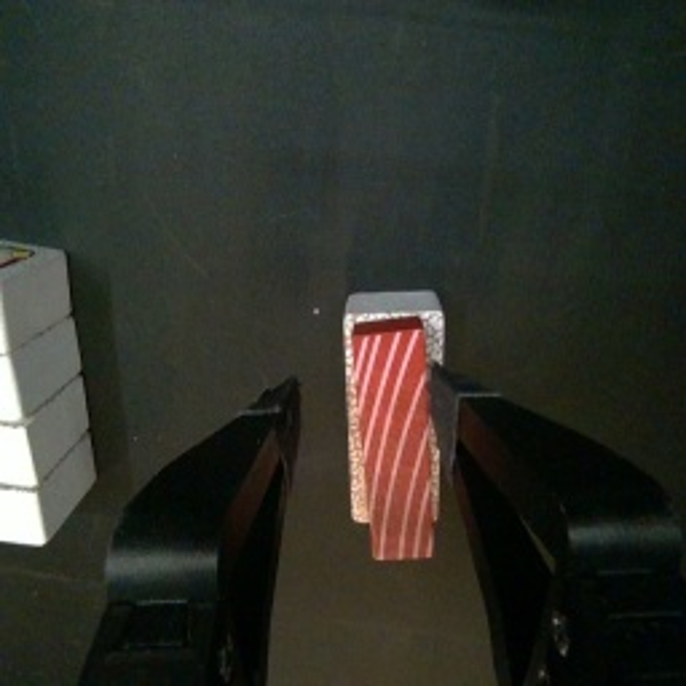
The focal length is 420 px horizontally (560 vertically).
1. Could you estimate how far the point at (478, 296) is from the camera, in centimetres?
I'd estimate 15.9 centimetres.
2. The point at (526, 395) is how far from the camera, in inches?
Approximately 6.6 inches.
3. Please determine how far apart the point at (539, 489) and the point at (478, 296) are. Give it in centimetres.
Approximately 8.8 centimetres.
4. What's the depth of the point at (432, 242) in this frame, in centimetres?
Roughly 15.6 centimetres.
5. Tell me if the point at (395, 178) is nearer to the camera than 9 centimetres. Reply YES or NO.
NO.
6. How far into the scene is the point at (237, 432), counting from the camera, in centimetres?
Approximately 10.4 centimetres.
